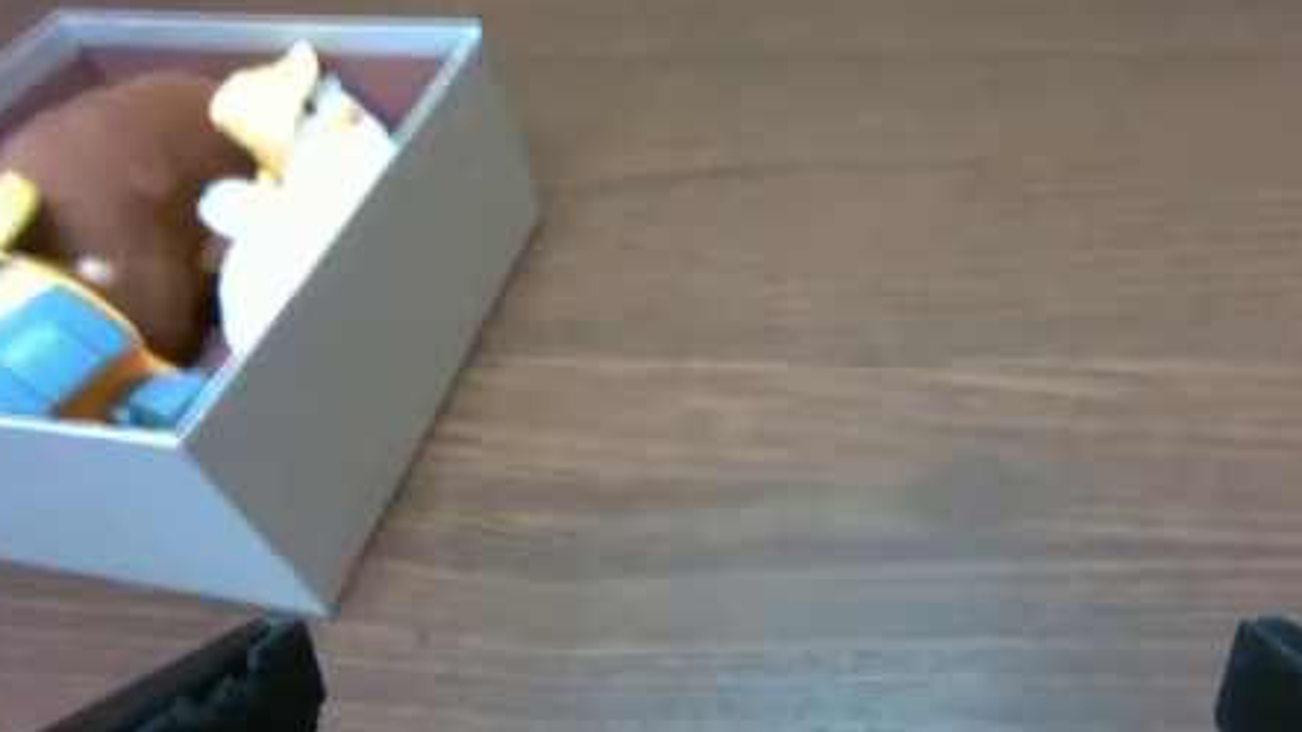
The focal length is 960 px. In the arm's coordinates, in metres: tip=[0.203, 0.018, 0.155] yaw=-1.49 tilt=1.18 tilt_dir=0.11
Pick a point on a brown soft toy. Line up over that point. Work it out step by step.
Brown soft toy: at (121, 154)
Going straight down, the gripper lands: below the image
Error right in the image ≈ -0.234 m
Error up in the image ≈ 0.233 m
Image right, in the arm's axes = (cos(yaw), sin(yaw)) = (cos(-1.49), sin(-1.49)) = (0.081, -0.997)
Image up, in the arm's axes = (-sin(yaw), cos(yaw)) = (0.997, 0.081)
Move = error right · image right + error up · image up = -0.234 · (0.081, -0.997) + 0.233 · (0.997, 0.081) = (0.213, 0.252) m
New position = tip + move = (0.203, 0.018) + (0.213, 0.252) = (0.416, 0.270) m
Distance to move = √(0.213² + 0.252²) = 0.330 m
Lined up already (within 0.02 m)? 0.330 ≥ 0.02, so no
